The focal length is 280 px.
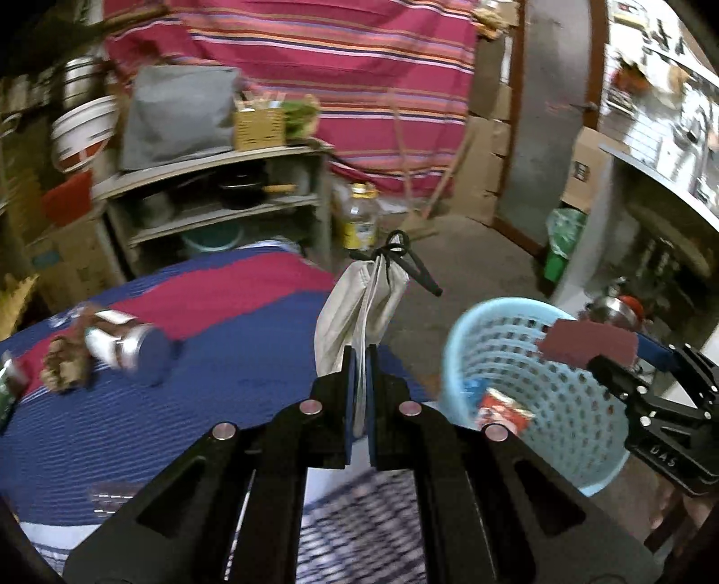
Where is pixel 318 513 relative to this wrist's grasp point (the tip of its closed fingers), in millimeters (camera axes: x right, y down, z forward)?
(-27, 119, 9)

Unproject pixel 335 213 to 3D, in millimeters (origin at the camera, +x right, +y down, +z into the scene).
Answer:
(-111, -332, 1238)

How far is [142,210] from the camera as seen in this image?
707 mm

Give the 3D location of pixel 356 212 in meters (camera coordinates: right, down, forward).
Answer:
(-0.013, -0.322, 1.188)

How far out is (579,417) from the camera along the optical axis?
0.25m

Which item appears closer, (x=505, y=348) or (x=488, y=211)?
(x=505, y=348)

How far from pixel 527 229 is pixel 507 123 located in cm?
65.7

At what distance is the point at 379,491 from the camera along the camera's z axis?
0.501 ft

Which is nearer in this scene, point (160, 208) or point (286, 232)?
point (160, 208)

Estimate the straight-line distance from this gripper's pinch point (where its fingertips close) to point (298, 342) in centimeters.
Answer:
13.5

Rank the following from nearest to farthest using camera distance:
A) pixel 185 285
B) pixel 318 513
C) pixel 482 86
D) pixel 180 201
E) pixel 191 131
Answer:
pixel 318 513 < pixel 185 285 < pixel 191 131 < pixel 180 201 < pixel 482 86

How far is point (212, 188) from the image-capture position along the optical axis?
3.146ft

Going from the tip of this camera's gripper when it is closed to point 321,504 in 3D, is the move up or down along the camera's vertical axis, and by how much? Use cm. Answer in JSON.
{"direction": "down", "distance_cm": 11.4}

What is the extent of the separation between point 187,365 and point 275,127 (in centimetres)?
76.6

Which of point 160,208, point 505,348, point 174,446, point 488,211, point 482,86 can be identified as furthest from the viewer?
point 488,211

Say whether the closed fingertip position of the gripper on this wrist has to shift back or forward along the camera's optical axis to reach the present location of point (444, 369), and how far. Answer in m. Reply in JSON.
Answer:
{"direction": "forward", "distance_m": 0.097}

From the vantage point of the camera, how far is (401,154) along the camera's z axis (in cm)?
133.8

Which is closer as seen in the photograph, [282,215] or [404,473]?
[404,473]

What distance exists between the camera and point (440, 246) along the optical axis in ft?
4.66

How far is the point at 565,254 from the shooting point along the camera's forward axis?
0.86 meters

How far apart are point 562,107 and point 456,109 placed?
633mm

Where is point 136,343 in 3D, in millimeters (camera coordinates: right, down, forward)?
(-191, 49, 178)

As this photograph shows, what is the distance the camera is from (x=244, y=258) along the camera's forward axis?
346 millimetres

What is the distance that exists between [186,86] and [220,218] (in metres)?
0.47

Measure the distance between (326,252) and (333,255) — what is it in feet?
0.72

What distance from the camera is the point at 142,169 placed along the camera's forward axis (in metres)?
0.69

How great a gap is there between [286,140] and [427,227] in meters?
0.95
